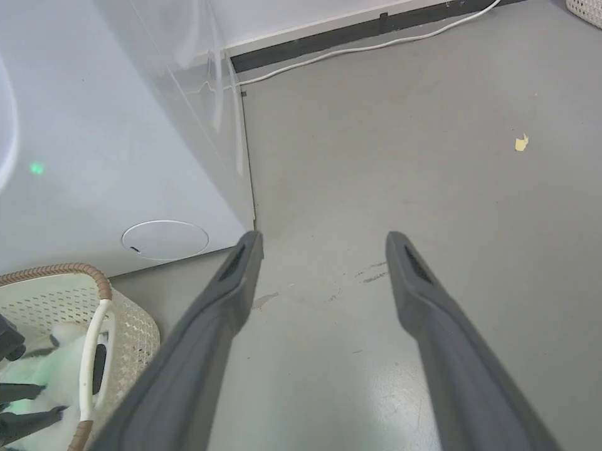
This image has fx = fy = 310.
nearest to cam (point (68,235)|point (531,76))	Point (68,235).
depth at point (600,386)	34 cm.
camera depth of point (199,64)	42 cm.
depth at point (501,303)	41 cm.
